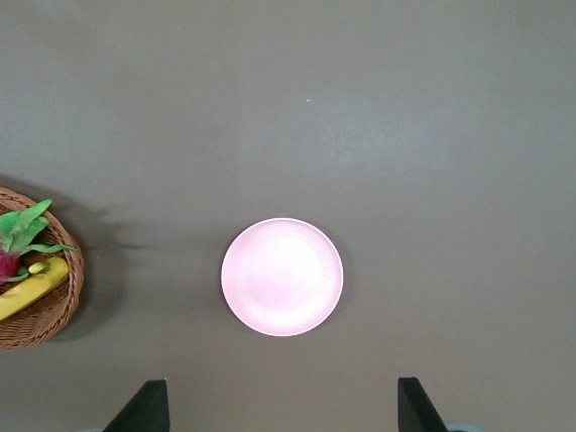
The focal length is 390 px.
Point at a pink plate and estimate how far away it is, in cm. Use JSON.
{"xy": [281, 278], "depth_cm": 64.6}
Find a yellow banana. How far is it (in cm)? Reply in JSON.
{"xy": [19, 298], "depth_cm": 57.7}
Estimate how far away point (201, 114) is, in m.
0.609
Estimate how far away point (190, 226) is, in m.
0.635
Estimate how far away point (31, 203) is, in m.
0.552
